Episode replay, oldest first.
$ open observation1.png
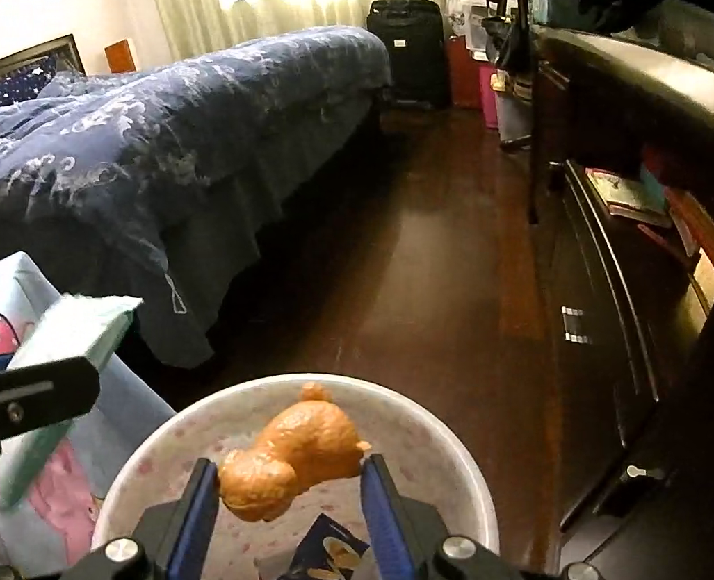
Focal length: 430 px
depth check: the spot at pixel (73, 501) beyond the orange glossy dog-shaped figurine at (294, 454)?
yep
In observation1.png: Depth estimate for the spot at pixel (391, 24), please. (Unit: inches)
87.2
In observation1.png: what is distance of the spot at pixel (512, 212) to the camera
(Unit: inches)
53.0
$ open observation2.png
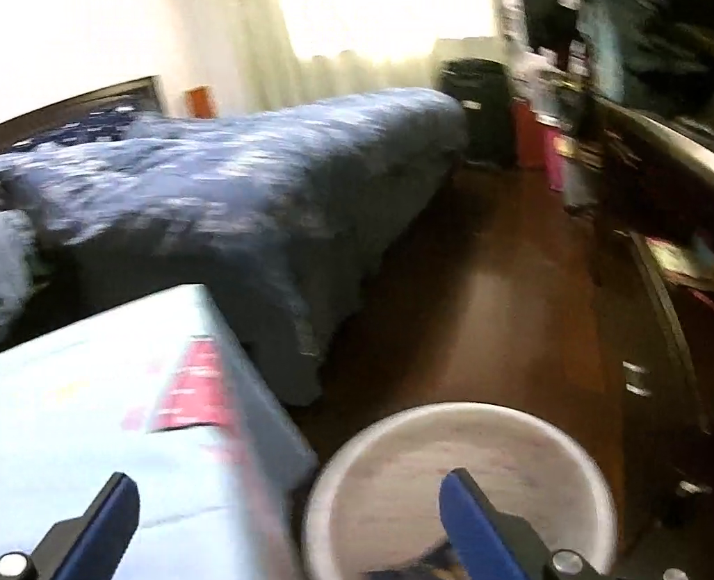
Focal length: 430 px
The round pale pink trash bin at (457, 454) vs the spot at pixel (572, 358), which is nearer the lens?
round pale pink trash bin at (457, 454)
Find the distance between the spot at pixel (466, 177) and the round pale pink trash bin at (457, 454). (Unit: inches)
95.7
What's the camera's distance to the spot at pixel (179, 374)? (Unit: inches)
12.0
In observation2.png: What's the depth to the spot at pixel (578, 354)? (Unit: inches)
40.0
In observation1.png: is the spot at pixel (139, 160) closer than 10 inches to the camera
nope
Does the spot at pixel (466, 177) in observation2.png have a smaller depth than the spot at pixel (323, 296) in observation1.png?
nope
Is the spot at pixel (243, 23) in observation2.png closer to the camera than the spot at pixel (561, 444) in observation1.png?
nope
